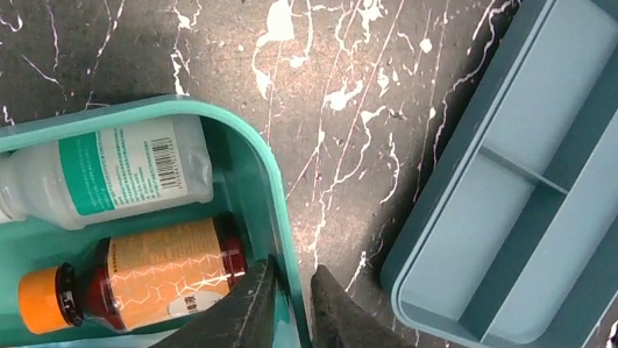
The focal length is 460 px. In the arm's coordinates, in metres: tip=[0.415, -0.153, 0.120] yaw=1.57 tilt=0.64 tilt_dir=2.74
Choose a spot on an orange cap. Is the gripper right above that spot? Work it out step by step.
Orange cap: pixel (41, 313)
Going straight down, the gripper lands at: (292, 272)
Gap right in the image ≈ -0.095 m
Gap up in the image ≈ -0.036 m
Image right, in the arm's axes = (cos(yaw), sin(yaw)) = (cos(1.57), sin(1.57)) = (0.001, 1.000)
Image up, in the arm's axes = (-sin(yaw), cos(yaw)) = (-1.000, 0.001)
Move = gap right × image right + gap up × image up = -0.095 × (0.001, 1.000) + (-0.036) × (-1.000, 0.001) = (0.036, -0.095) m
Target = tip + move = (0.415, -0.153) + (0.036, -0.095) = (0.451, -0.248) m
Distance to move = √(0.036² + (-0.095)²) = 0.102 m
Lined up (within 0.02 m)? 0.102 ≥ 0.02, so no
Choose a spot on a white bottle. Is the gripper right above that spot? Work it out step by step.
White bottle: pixel (147, 165)
Going straight down, the gripper lands at: (292, 272)
Gap right in the image ≈ -0.045 m
Gap up in the image ≈ 0.028 m
Image right, in the arm's axes = (cos(yaw), sin(yaw)) = (cos(1.57), sin(1.57)) = (0.001, 1.000)
Image up, in the arm's axes = (-sin(yaw), cos(yaw)) = (-1.000, 0.001)
Move = gap right × image right + gap up × image up = -0.045 × (0.001, 1.000) + 0.028 × (-1.000, 0.001) = (-0.028, -0.045) m
Target = tip + move = (0.415, -0.153) + (-0.028, -0.045) = (0.387, -0.198) m
Distance to move = √((-0.028)² + (-0.045)²) = 0.053 m
Lined up (within 0.02 m)? 0.053 ≥ 0.02, so no
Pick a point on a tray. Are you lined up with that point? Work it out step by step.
Tray: pixel (553, 183)
Going straight down, the gripper lands at: (292, 272)
Gap right in the image ≈ 0.174 m
Gap up in the image ≈ 0.004 m
Image right, in the arm's axes = (cos(yaw), sin(yaw)) = (cos(1.57), sin(1.57)) = (0.001, 1.000)
Image up, in the arm's axes = (-sin(yaw), cos(yaw)) = (-1.000, 0.001)
Move = gap right × image right + gap up × image up = 0.174 × (0.001, 1.000) + 0.004 × (-1.000, 0.001) = (-0.004, 0.174) m
Target = tip + move = (0.415, -0.153) + (-0.004, 0.174) = (0.411, 0.021) m
Distance to move = √((-0.004)² + 0.174²) = 0.174 m
Lined up (within 0.02 m)? 0.174 ≥ 0.02, so no
